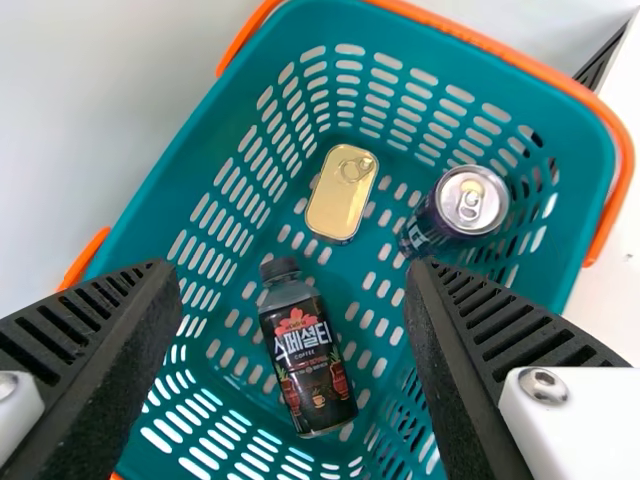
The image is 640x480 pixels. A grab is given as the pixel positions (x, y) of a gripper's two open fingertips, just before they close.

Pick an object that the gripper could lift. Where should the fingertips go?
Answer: [[260, 355], [343, 324]]

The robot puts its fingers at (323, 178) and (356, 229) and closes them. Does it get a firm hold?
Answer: No

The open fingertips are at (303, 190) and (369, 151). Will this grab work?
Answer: No

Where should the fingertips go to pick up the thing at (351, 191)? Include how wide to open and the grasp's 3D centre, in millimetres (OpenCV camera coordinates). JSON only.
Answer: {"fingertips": [[308, 188], [374, 211]], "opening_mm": 78, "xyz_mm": [24, -37, 434]}

